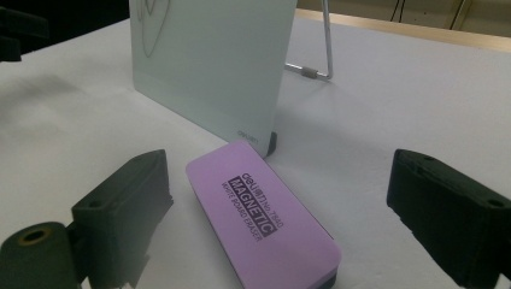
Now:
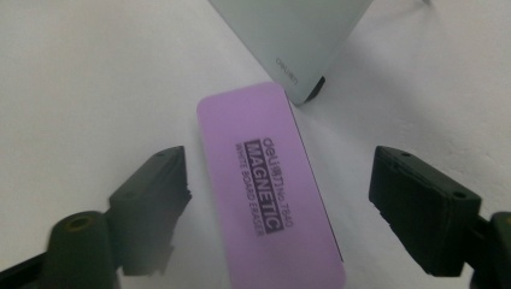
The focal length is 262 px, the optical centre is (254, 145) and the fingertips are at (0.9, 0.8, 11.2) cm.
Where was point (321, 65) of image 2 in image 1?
[268, 123]
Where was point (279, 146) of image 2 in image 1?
[255, 176]
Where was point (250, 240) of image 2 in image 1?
[252, 246]
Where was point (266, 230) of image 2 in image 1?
[263, 234]
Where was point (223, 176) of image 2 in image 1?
[217, 206]
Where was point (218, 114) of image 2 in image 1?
[203, 169]
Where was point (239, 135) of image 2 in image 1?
[223, 177]
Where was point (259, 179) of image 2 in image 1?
[247, 201]
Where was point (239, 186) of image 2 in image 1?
[232, 210]
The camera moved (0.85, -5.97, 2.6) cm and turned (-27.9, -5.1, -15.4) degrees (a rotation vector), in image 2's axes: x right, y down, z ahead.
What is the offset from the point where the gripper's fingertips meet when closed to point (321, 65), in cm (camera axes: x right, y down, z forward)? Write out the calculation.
Match in image 1: (268, 123)
Lens distortion: small
Corrected for the turn = (268, 123) rotated by (27.9, 5.1, 15.4) degrees = (322, -13)
Parallax in y = -13 - 65 = -78 px
Pixels from centre = -13 - 145 = -158 px
Depth = (focal length * move down - pixels from centre * move ahead) / parallax = (262 * (-5.97) - (-158) * 2.6) / (-78) = (-1564.14 - (-410.8)) / (-78) = -1153.34 / (-78) = 14.8 cm
Right of the camera = (x - centre x) * depth / focal length = (321 - 254) * 14.8 / 262 = 3.8 cm
Down from the camera = (y - centre y) * depth / focal length = (65 - 145) * 14.8 / 262 = -4.5 cm
Offset = (right, down, depth) - fingertips = (3.8, -4.5, 14.8) - (0.9, 0.8, 11.2) = (2.9, -5.3, 3.6) cm
Between the fingers? no
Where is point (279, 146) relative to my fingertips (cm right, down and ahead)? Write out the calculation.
Match in image 1: (255, 176)
Lens distortion: small
Corrected for the turn = (255, 176) rotated by (27.9, 5.1, 15.4) degrees = (289, 48)
Parallax in y = 48 - 146 = -98 px
Pixels from centre = 48 - 145 = -97 px
Depth = (focal length * move down - pixels from centre * move ahead) / parallax = (262 * (-5.97) - (-97) * 2.6) / (-98) = (-1564.14 - (-252.2)) / (-98) = -1311.94 / (-98) = 13.4 cm
Right of the camera = (x - centre x) * depth / focal length = (279 - 254) * 13.4 / 262 = 1.3 cm
Down from the camera = (y - centre y) * depth / focal length = (146 - 145) * 13.4 / 262 = 0.1 cm
Offset = (right, down, depth) - fingertips = (1.3, 0.1, 13.4) - (0.9, 0.8, 11.2) = (0.4, -0.7, 2.2) cm
Between the fingers? no
